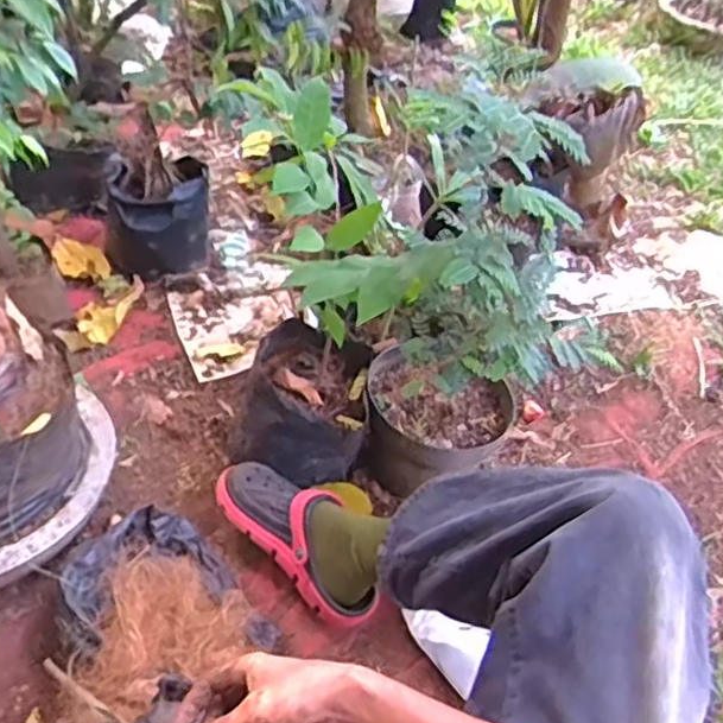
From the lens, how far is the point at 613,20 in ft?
8.46

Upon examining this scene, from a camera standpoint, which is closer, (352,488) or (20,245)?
(352,488)

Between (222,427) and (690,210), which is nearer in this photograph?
(222,427)

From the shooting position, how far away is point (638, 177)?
5.906 ft

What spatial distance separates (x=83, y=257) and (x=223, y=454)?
0.52m

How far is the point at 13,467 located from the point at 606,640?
0.64 m

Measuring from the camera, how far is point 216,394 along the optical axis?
1193 mm

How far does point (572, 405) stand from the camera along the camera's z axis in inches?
48.83

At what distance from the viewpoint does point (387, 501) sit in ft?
3.50

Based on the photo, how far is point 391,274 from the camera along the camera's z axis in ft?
2.59

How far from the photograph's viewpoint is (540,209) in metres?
0.69

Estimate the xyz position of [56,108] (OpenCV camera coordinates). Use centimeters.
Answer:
(-56.2, -46.7, 140.3)

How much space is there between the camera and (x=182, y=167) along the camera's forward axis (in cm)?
135.2

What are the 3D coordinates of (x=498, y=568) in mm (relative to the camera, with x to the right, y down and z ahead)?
(128, 193, 699)

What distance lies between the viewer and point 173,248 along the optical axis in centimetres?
135.8

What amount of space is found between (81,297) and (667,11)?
2237 millimetres

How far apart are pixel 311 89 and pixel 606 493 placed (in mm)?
538

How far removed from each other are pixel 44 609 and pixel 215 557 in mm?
205

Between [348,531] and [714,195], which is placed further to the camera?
[714,195]

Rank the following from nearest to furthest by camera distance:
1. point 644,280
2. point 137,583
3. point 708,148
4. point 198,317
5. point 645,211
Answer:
point 137,583
point 198,317
point 644,280
point 645,211
point 708,148

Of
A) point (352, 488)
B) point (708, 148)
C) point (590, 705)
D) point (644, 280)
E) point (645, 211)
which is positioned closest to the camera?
point (590, 705)

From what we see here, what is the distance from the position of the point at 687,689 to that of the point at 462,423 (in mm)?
530

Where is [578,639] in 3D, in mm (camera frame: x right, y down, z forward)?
(166, 212, 569)
